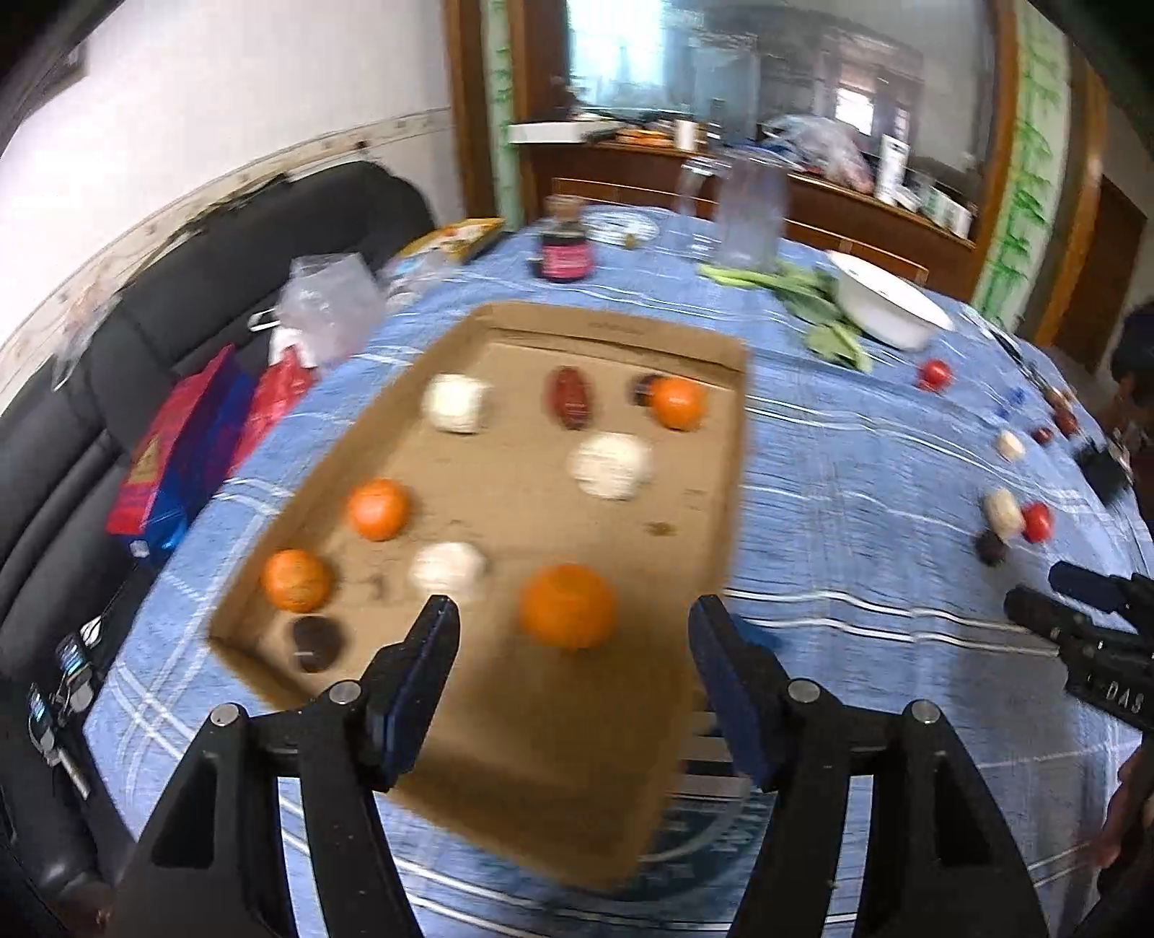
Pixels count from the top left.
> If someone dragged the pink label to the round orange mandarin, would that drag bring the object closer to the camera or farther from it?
Closer.
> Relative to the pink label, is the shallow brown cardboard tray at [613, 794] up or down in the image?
Down.
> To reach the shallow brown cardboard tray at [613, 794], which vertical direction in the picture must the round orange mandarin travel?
Down.
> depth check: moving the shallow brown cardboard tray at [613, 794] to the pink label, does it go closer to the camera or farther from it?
Farther.
